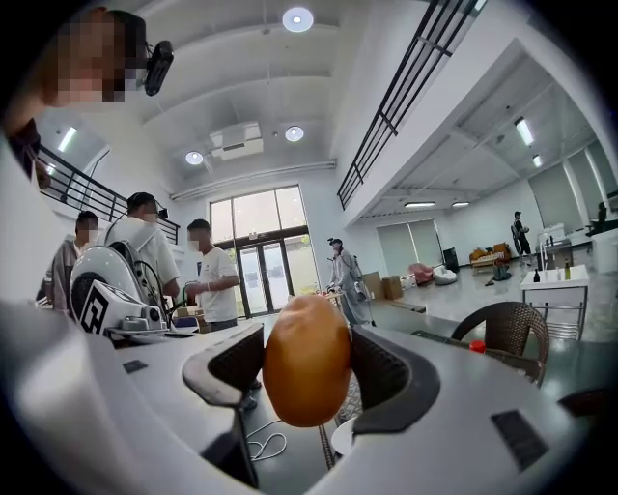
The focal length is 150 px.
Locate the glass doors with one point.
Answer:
[256, 266]

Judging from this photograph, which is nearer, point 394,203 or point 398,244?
point 394,203

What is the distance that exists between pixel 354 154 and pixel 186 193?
550.0cm

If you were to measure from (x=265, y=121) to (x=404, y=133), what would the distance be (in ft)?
12.854

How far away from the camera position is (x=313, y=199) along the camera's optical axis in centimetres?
467.8

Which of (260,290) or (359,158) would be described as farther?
(260,290)

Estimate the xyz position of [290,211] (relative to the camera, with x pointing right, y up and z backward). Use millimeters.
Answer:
(-628, 1395, -4780)

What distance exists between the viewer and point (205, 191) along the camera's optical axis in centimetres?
421.8

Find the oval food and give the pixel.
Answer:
(306, 359)

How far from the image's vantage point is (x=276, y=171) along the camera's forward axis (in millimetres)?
4350

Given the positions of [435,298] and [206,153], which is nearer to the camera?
[435,298]

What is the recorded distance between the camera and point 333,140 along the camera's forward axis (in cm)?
372.4

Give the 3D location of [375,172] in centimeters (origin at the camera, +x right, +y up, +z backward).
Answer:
(126.1, 152.7, -243.8)

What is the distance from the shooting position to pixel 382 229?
15.997ft

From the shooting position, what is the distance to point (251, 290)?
4401 millimetres

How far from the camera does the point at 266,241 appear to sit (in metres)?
4.625

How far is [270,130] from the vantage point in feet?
12.033

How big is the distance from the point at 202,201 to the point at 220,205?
0.698m

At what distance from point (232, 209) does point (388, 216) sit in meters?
5.614
